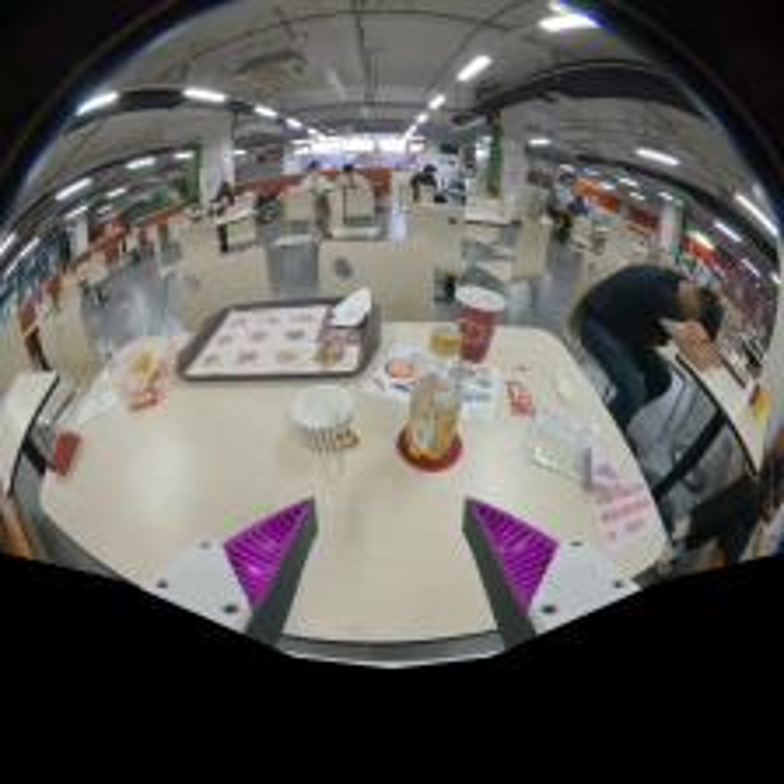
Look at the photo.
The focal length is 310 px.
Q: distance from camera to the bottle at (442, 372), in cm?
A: 29.8 cm
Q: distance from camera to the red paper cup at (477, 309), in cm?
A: 49.5 cm
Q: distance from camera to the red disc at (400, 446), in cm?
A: 41.9 cm
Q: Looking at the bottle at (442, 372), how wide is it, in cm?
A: 4.7 cm
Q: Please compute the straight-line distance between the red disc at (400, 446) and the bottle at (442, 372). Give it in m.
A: 0.159 m
